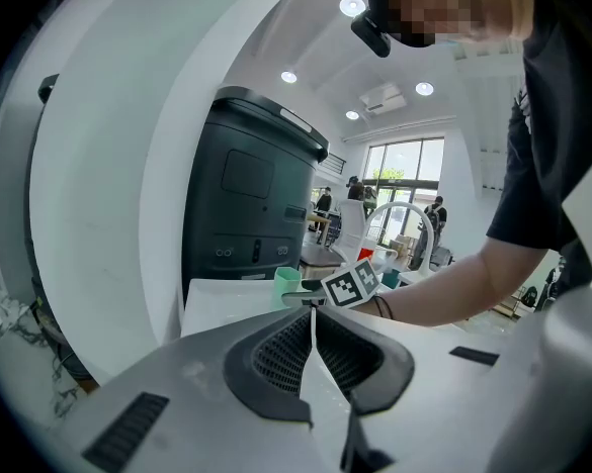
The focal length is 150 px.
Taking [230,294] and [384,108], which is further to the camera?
[384,108]

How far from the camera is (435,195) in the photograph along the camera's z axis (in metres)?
3.674

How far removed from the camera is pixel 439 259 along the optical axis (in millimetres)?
2720

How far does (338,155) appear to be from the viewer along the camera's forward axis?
6.186 m

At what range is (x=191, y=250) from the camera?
0.416 metres

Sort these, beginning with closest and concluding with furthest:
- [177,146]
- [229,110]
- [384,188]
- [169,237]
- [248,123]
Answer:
[177,146] → [169,237] → [229,110] → [248,123] → [384,188]

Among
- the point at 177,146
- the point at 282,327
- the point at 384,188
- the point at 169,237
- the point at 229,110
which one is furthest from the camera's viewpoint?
the point at 384,188

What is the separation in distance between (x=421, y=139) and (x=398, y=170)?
56.69 inches

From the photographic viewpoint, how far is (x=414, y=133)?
12.334ft

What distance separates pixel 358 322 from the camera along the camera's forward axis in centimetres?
7.6

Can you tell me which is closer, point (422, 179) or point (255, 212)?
point (255, 212)

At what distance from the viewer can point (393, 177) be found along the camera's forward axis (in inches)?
195.89

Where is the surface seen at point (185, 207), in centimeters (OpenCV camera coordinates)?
(-31.1, -7.8, 38.0)

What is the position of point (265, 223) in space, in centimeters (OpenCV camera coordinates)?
(-10.7, -4.4, 53.3)

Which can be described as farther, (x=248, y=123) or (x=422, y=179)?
(x=422, y=179)

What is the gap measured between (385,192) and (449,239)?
3006 millimetres

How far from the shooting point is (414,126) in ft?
11.836

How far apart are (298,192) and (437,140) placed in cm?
621.0

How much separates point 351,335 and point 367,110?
628.3cm

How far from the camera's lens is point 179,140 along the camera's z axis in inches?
7.23

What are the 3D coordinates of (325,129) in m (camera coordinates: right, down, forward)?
(1.139, -4.382, 5.386)

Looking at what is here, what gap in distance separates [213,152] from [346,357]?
49.9cm

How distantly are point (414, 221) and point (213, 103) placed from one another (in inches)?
231.58
